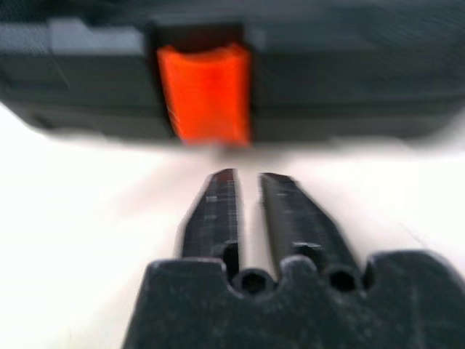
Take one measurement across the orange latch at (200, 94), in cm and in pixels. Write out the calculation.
Actual size ≈ 2.8 cm
Opposite edges: (164, 94), (250, 94)
Size in the image = 250 - 164 = 86 px
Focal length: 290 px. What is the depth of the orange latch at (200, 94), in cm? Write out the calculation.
Depth = focal length · actual size / size in the image = 290 · 2.8 / 86 = 9.4 cm
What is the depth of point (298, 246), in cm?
6.5
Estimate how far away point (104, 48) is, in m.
0.085
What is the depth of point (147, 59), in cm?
8.4
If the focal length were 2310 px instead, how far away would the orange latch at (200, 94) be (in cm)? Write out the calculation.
Depth = focal length · actual size / size in the image = 2310 · 2.8 / 86 = 75.2 cm
